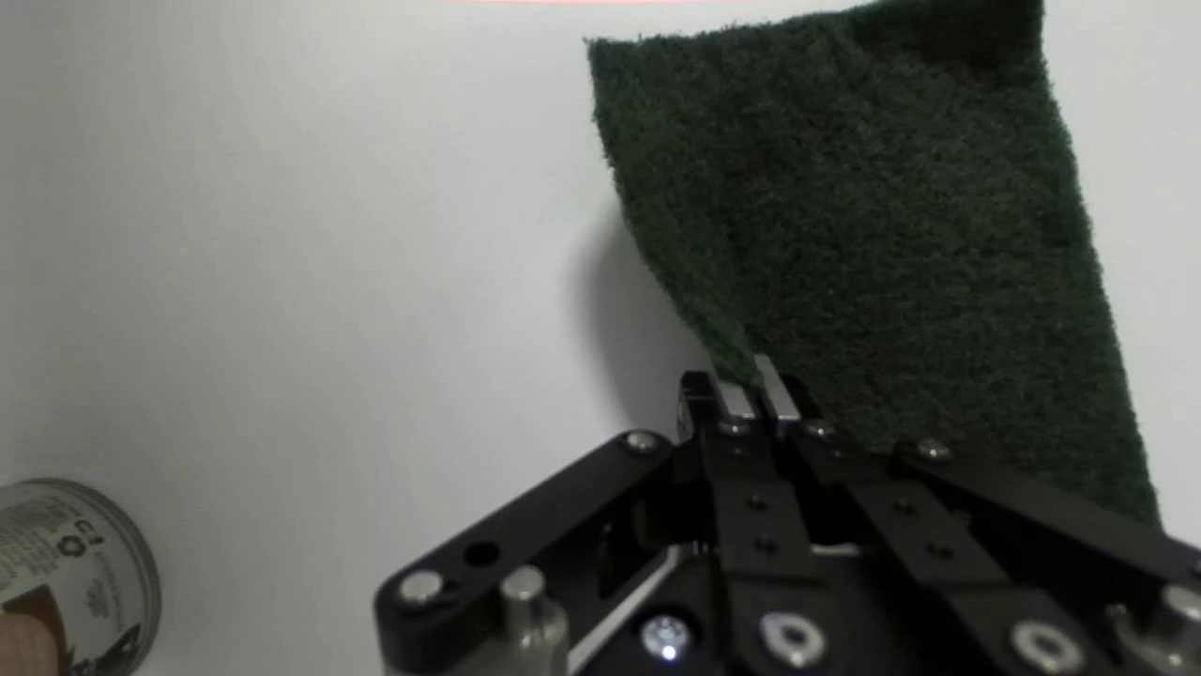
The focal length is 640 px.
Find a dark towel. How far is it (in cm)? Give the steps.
Position in the image: (919, 216)
Edges: (690, 326), (1090, 234)
Apparent span = sqrt((1090 - 690)^2 + (326 - 234)^2) = 410 px
Actual span ≈ 10.2 cm
Depth = focal length * actual span / apparent span = 640 * 10.2 / 410 = 15.9 cm
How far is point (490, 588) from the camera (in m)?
0.086
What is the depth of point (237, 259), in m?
0.193
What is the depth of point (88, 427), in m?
0.202
